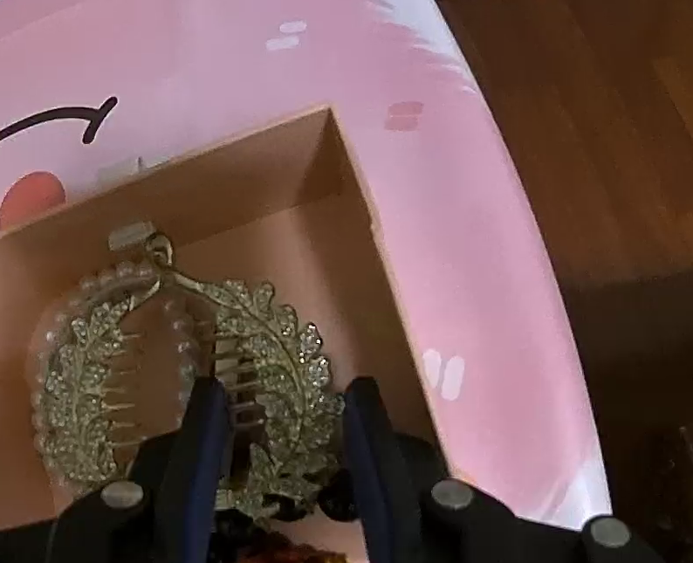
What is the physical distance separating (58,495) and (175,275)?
3.49 inches

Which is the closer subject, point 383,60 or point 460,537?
point 460,537

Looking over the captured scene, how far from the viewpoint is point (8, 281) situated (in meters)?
0.139

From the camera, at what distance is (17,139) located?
19.1 cm

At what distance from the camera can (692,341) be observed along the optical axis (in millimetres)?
775

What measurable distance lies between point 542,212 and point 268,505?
2.689 ft

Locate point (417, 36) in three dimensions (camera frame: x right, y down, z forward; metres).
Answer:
(0.028, -0.090, 0.182)

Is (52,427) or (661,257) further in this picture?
(661,257)

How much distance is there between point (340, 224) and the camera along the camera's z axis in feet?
0.537

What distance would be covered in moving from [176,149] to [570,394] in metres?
0.155

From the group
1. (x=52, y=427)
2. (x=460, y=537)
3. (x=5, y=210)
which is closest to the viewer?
(x=460, y=537)

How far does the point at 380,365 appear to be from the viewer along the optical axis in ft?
0.500

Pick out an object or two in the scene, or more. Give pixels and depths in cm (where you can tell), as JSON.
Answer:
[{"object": "pink rectangular tray", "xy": [352, 175], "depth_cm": 12.8}, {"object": "gold leaf-shaped hair comb", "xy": [186, 377]}]

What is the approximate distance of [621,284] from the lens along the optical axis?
0.808 m

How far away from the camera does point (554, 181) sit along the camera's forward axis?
2.815ft

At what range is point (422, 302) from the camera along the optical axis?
15.9 cm

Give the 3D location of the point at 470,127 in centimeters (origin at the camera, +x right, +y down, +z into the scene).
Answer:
(4.3, -5.1, 17.1)
